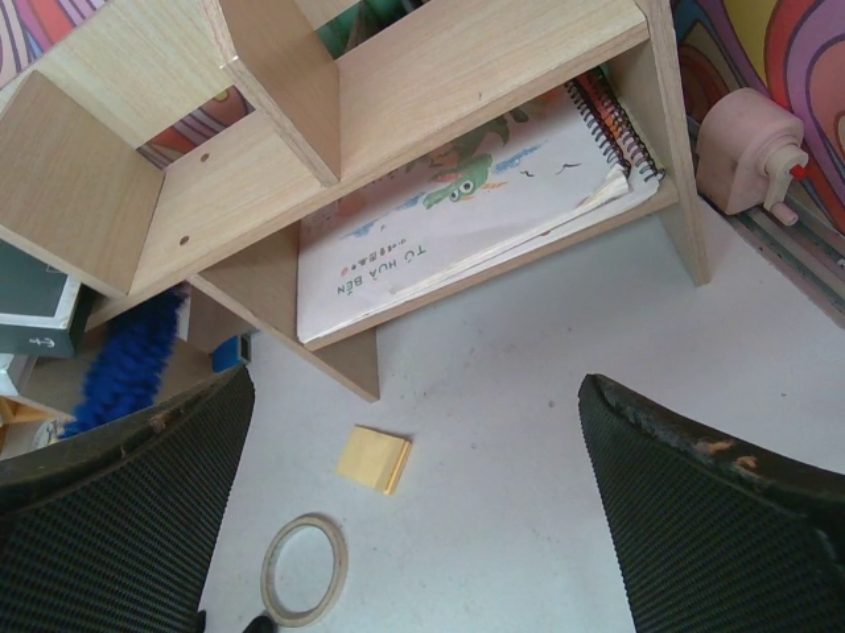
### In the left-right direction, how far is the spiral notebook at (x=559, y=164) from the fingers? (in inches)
right: 3.9 inches

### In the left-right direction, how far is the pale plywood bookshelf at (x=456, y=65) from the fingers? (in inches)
right: 0.8 inches

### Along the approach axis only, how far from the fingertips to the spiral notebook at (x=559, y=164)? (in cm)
25.2 centimetres

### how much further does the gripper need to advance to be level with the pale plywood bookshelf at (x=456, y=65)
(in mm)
236 millimetres

